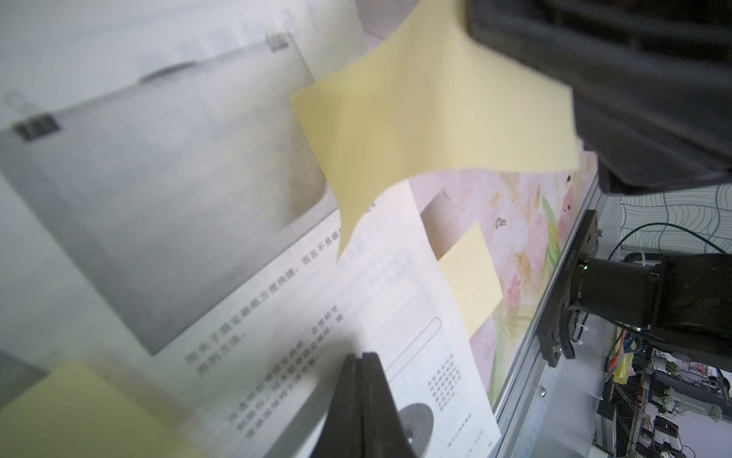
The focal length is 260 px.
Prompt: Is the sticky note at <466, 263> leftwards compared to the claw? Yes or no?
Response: no

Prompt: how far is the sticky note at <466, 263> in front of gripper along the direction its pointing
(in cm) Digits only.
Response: 6.7

